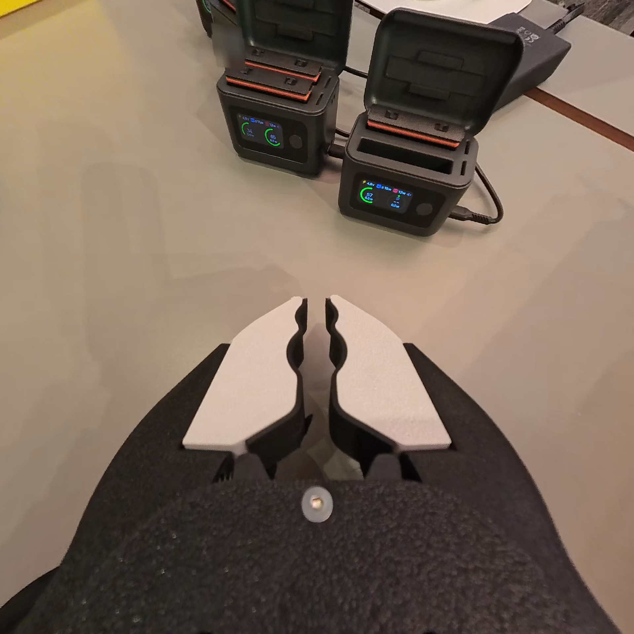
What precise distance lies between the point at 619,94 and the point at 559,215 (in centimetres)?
18.1

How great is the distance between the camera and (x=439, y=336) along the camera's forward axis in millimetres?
170

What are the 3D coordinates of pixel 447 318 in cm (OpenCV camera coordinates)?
(8.5, 0.1, 17.4)

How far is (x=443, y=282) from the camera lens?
0.184 metres

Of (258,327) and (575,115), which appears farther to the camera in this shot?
(575,115)

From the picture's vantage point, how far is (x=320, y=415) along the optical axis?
152 millimetres

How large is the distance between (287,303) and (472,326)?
127 millimetres

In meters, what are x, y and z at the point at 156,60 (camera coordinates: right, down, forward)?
(-0.157, -0.250, 0.259)

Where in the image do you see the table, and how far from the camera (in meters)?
(137, 240), 0.190 meters

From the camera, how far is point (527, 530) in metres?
0.049

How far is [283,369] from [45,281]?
0.647ft

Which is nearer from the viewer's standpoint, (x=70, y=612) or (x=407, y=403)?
(x=70, y=612)

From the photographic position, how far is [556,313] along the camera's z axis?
17.7cm

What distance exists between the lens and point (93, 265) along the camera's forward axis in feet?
0.596

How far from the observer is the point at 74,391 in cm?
15.4

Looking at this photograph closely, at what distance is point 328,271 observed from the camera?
18.5 centimetres

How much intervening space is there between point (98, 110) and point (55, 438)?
0.268 m

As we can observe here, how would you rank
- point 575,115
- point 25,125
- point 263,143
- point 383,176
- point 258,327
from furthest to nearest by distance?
point 575,115 > point 25,125 > point 263,143 > point 383,176 > point 258,327
